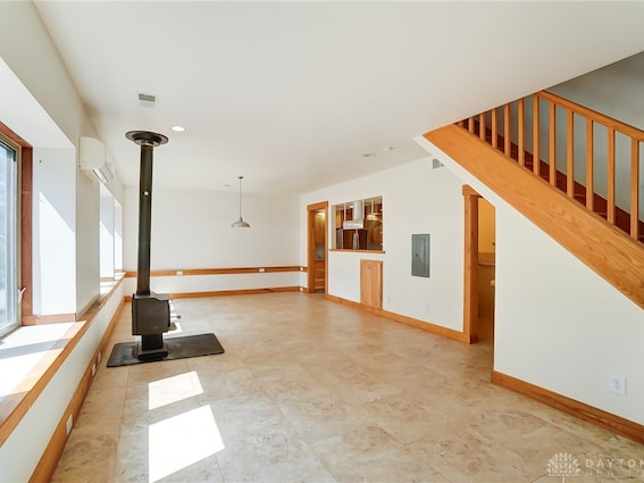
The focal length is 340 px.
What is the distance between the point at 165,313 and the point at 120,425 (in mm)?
1494

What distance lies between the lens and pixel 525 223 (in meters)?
3.04

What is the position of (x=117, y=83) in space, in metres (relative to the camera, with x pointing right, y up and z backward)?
(-1.57, 1.21, -2.56)

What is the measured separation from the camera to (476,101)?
296 cm

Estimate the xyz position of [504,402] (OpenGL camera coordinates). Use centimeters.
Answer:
(150, -133, -288)

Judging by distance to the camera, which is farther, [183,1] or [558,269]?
[558,269]

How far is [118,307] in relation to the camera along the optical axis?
5.98 metres

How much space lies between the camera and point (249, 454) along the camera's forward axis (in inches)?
83.7

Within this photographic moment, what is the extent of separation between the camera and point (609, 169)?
2.51 m

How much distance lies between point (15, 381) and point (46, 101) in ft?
5.07

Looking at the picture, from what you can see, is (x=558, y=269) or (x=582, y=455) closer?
(x=582, y=455)

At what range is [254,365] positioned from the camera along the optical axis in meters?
3.64

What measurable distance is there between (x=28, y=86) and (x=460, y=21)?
2.30 meters

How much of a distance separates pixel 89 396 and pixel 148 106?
255 centimetres

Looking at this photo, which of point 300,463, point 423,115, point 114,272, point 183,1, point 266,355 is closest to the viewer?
point 183,1

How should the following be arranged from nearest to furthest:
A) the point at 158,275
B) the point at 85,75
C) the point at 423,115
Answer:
the point at 85,75 → the point at 423,115 → the point at 158,275

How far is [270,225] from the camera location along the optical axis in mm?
8891

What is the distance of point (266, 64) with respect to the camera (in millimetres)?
2319

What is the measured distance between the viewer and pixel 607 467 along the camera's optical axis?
2.10m

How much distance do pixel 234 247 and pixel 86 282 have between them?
17.8 feet

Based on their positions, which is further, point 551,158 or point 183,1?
point 551,158

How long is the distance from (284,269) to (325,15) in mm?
7561

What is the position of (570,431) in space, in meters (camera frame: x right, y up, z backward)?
(1.75, -1.34, -2.49)
